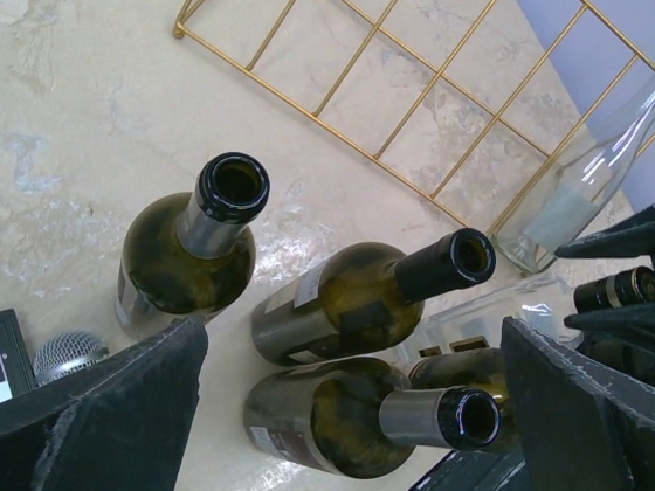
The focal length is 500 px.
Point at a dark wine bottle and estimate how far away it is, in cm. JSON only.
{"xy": [187, 256], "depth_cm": 25.9}
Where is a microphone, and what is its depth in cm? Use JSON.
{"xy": [74, 350], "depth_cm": 36.5}
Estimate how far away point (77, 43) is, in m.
0.474
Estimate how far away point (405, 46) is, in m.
0.676
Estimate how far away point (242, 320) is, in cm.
47.6
